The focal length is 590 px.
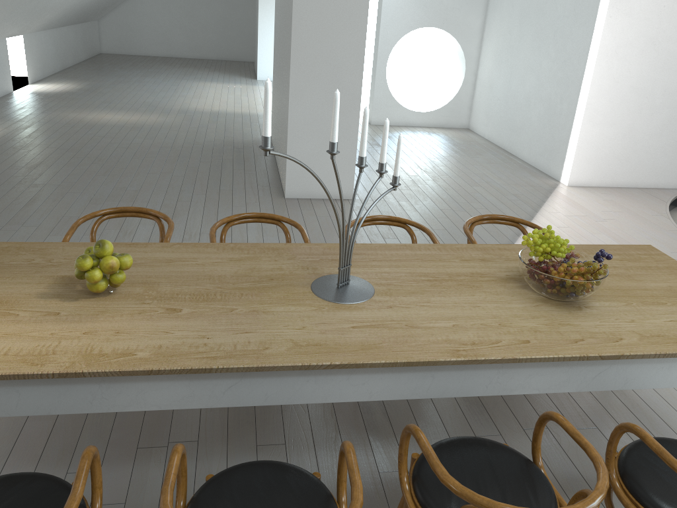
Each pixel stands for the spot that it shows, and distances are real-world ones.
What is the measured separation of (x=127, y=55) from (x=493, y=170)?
1325 cm

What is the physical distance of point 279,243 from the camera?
111 inches

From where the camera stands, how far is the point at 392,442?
2.75m

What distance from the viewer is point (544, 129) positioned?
7728 mm

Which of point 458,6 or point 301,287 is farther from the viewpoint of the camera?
point 458,6

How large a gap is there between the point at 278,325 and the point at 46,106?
8903mm

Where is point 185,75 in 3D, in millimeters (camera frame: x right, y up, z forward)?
(-3635, 3814, 13919)

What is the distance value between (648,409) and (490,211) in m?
3.14

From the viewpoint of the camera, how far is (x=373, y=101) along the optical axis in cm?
980

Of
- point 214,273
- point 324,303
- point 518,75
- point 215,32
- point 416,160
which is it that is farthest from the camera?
point 215,32

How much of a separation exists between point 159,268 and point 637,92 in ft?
20.9

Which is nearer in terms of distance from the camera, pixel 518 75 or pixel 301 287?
pixel 301 287

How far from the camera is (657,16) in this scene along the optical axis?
6.56 meters

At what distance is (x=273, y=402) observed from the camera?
1986mm

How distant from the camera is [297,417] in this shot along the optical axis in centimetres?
287

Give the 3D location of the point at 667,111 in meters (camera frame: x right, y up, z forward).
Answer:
(3.94, 1.50, 7.03)

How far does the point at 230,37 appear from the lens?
1751 cm

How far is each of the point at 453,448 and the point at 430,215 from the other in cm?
392

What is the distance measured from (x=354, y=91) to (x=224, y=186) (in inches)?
66.7

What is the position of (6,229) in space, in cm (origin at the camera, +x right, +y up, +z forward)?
(-268, 5, 472)

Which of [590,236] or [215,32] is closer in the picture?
[590,236]

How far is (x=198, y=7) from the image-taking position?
17.1 meters

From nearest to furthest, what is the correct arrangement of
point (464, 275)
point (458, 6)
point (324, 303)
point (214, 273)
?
point (324, 303) < point (214, 273) < point (464, 275) < point (458, 6)
